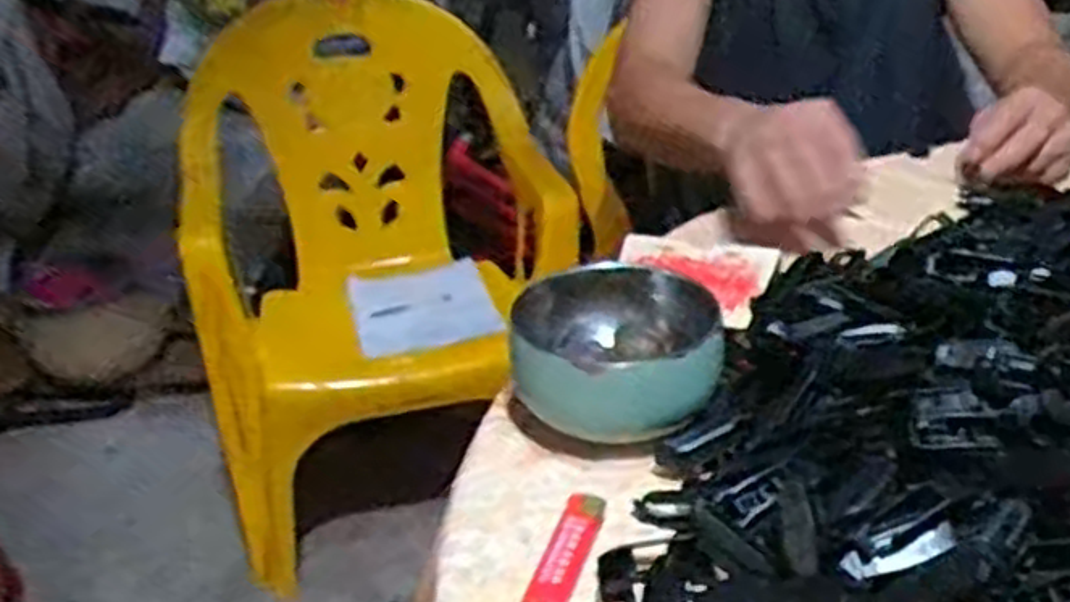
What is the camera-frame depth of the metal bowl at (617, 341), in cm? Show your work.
Edge pixels: (509, 349), (725, 349)
True span across the view ~ 12.4 cm
Span in pixels = 725 - 509 = 216 px
Focal length ~ 1040 px
Depth = focal length * true span / span in pixels = 1040 * 12.4 / 216 = 59.7 cm
